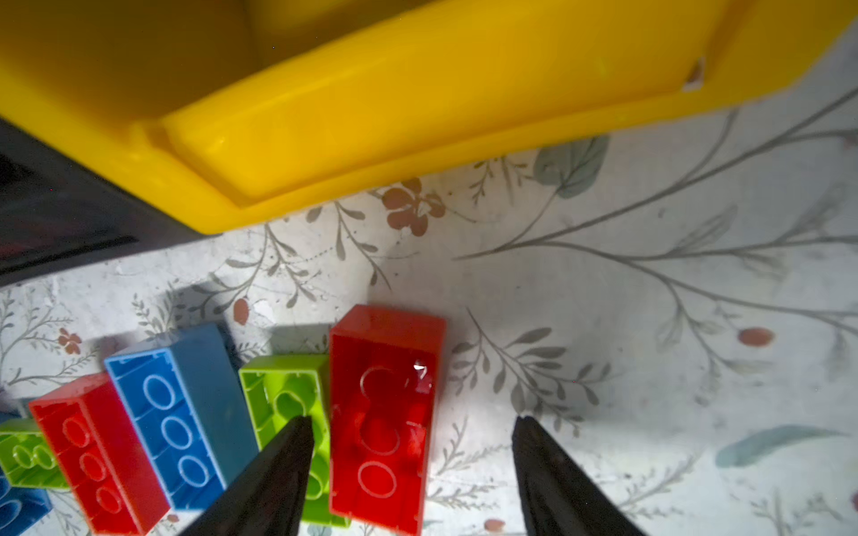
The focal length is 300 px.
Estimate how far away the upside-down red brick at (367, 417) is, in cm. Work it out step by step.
Actual size ≈ 3.1 cm
Endpoints: (331, 413), (431, 425)
Size in the image = √((431 - 331)² + (425 - 413)²) = 101 px
Distance from the camera = focal length × actual size / size in the image = 300 × 3.1 / 101 = 9.2 cm
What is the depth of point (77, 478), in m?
0.131
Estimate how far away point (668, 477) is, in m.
0.099
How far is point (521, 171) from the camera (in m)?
0.088
